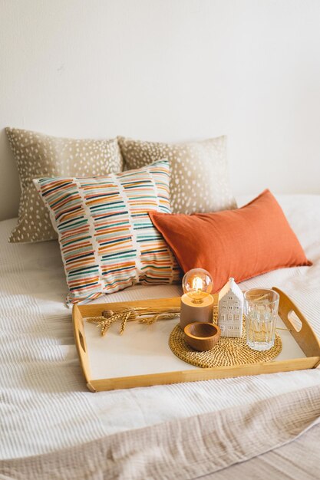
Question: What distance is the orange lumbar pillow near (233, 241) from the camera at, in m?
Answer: The orange lumbar pillow near (233, 241) sits about 2.50 metres away.

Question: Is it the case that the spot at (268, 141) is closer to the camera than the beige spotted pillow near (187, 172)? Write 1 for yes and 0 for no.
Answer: 0

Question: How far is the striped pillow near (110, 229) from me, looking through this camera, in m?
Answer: Around 2.48 metres.

